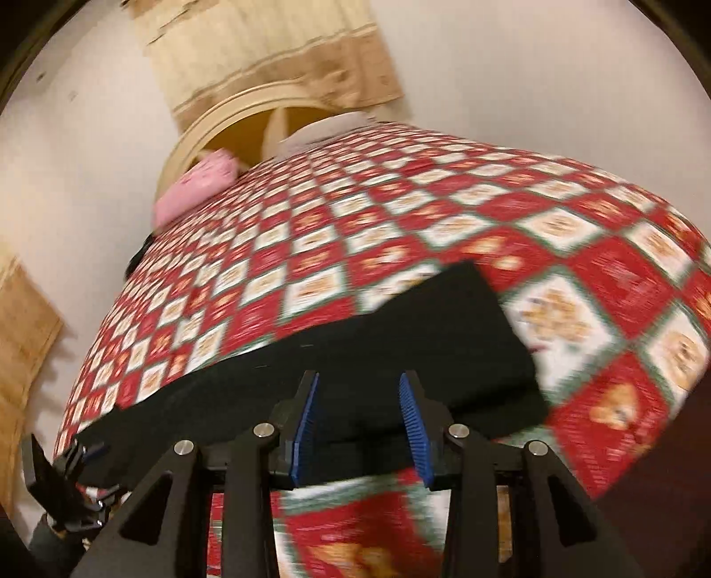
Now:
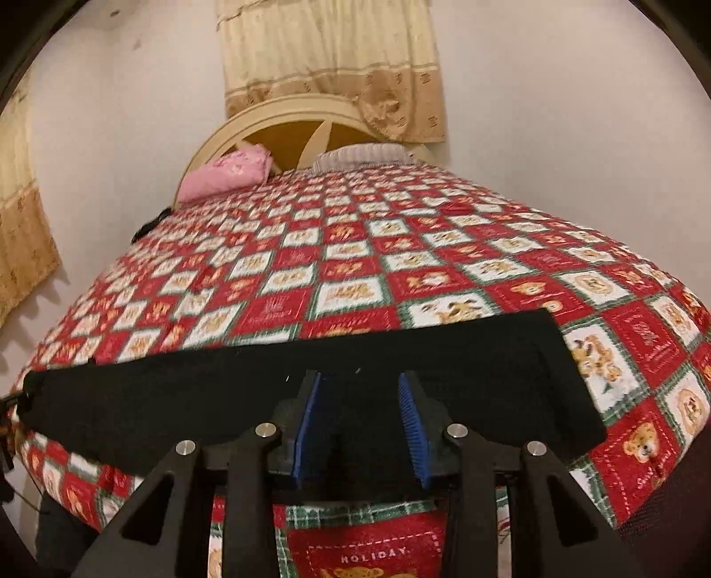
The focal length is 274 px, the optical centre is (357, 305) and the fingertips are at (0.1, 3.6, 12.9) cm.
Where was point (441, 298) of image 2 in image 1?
[395, 275]
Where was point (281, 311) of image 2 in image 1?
[259, 320]
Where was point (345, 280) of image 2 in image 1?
[312, 274]
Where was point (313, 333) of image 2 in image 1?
[285, 337]
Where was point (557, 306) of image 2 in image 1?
[514, 262]
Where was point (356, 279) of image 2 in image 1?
[321, 271]
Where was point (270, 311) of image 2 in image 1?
[250, 323]
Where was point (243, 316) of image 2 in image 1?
[230, 332]
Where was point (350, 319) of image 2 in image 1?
[314, 316]
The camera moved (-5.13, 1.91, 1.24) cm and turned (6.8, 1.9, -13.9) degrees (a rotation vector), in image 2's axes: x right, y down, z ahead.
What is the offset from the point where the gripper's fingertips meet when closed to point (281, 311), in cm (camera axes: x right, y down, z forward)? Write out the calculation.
Same point in image 1: (259, 320)
Lens distortion: too large to triangulate
Depth by eye ≈ 30.5 cm
Right of the camera ≈ -8.6 cm
Down from the camera ≈ 0.6 cm
From the fingertips = (right, down, depth) - fingertips = (-8.6, 0.6, 30.5) - (0.1, 3.6, 12.9) = (-8.7, -3.0, 17.6) cm
If I closed now, would that point be between the fingertips? no
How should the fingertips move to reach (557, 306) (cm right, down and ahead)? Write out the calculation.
Same point in image 1: (514, 262)
Lens distortion: too large to triangulate
Depth by eye ≈ 20.4 cm
Right of the camera ≈ 18.6 cm
Down from the camera ≈ 0.1 cm
From the fingertips = (right, down, depth) - fingertips = (18.6, 0.1, 20.4) - (0.1, 3.6, 12.9) = (18.5, -3.5, 7.5) cm
If I closed now, would that point be between the fingertips? no
